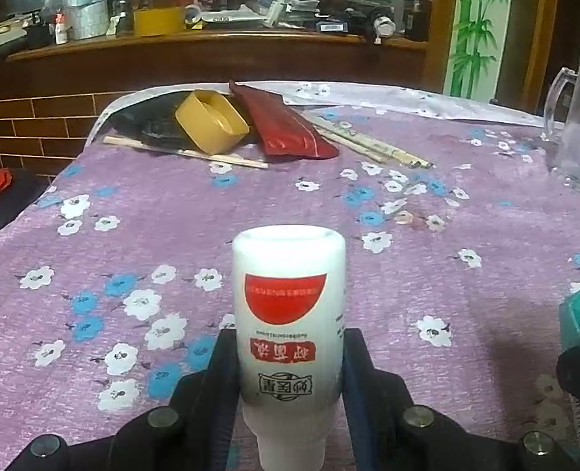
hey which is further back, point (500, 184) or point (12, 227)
Point (500, 184), it's more distant.
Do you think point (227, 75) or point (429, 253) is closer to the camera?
Point (429, 253) is in front.
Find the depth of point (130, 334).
I'd estimate 8.2 inches.
